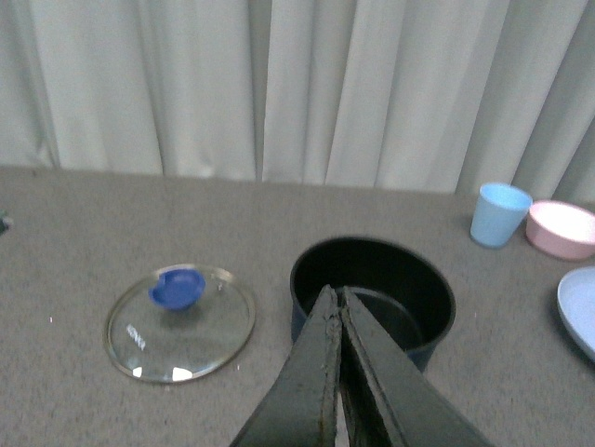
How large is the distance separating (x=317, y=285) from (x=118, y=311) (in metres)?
0.241

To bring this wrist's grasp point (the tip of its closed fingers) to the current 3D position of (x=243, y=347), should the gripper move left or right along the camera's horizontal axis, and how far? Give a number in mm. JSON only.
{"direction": "left", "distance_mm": 70}

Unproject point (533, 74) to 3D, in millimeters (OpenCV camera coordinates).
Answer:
(395, -258, 615)

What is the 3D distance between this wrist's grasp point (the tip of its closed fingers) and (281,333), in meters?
0.345

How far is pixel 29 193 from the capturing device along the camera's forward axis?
2.115 feet

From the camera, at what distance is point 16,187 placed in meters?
0.659

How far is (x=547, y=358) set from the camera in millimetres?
427

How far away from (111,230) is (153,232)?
0.065 metres

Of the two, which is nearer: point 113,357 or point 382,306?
point 113,357

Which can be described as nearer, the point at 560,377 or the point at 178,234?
the point at 560,377

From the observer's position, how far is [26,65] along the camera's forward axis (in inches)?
24.94

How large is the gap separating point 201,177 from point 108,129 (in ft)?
0.609

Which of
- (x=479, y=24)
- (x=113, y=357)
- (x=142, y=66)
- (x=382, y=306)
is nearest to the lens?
(x=113, y=357)

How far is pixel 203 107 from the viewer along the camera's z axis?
0.657 m

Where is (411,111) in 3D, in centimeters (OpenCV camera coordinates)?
(20.2, -20.8, 65.2)

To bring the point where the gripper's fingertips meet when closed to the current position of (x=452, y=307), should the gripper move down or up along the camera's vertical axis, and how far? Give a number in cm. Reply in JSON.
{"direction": "down", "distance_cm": 5.9}

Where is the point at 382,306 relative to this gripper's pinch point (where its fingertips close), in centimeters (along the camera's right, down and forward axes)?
(9.6, 7.8, 36.1)

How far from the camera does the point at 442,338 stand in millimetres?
332

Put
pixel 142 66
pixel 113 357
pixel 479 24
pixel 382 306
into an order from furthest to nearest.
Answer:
pixel 142 66, pixel 479 24, pixel 382 306, pixel 113 357

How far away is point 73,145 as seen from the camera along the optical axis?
2.299 ft

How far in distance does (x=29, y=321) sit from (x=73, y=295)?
0.052 m

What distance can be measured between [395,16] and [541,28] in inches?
9.42

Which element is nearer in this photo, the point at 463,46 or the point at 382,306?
the point at 382,306

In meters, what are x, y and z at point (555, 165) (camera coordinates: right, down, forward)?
(0.498, -0.123, 0.708)

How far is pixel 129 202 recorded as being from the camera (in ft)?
2.105

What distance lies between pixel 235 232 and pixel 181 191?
16.5 centimetres

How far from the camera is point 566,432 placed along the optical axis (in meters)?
0.357
